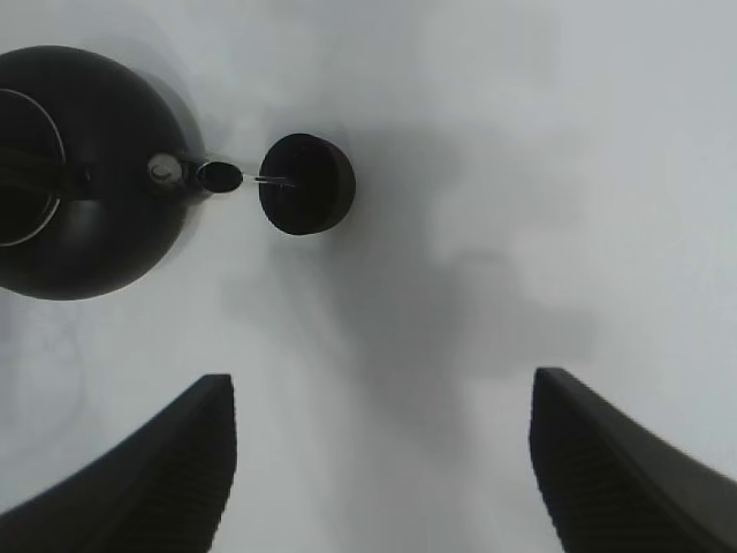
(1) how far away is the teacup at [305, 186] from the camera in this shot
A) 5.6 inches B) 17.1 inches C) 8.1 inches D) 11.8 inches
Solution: D) 11.8 inches
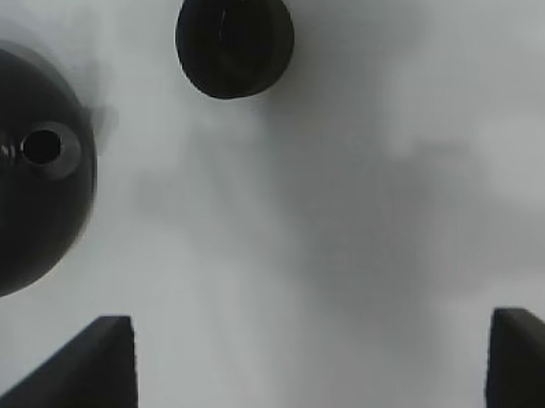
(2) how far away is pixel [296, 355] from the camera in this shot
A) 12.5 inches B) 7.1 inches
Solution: A) 12.5 inches
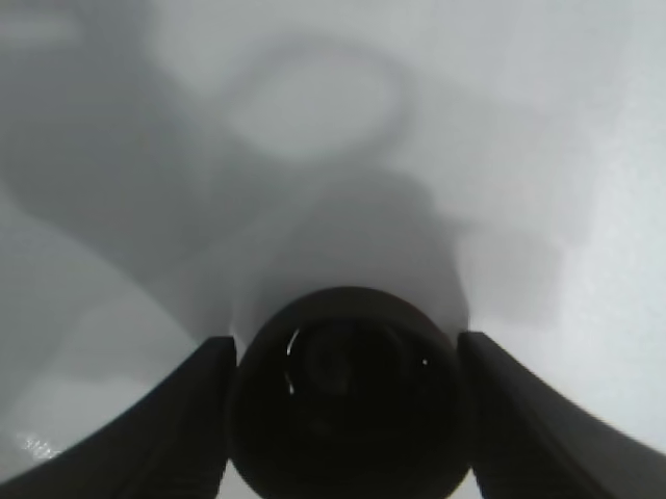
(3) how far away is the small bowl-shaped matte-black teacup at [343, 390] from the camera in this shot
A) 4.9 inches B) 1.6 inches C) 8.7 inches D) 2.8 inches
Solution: A) 4.9 inches
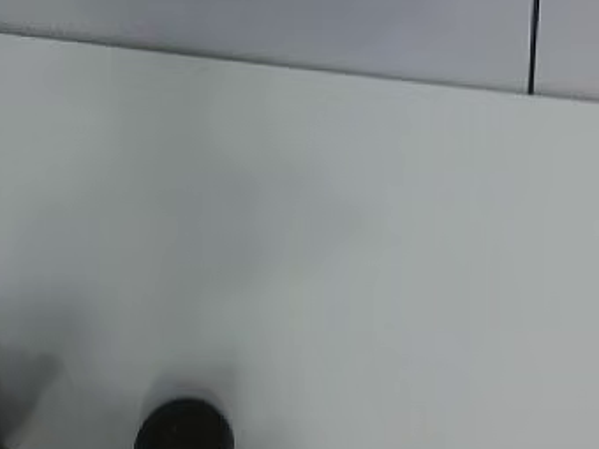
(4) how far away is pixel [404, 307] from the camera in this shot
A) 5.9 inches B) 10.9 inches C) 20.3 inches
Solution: C) 20.3 inches
